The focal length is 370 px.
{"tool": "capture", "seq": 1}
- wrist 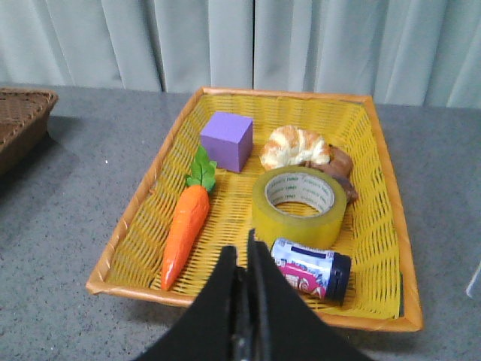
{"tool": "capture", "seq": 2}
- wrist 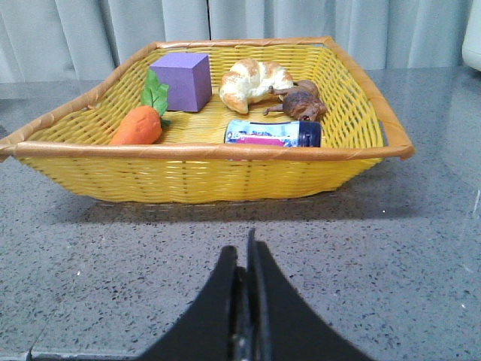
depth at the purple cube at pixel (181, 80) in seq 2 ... 47 centimeters
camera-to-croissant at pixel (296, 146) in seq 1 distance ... 52 centimeters
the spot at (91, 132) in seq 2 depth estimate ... 36 centimeters
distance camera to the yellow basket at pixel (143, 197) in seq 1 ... 43 centimeters
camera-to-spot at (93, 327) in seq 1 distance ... 37 centimeters
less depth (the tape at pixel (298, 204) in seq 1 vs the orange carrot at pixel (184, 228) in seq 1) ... The orange carrot
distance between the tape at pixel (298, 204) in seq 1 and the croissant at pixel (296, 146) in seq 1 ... 8 centimeters
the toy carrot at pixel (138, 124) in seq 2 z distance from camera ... 38 centimeters
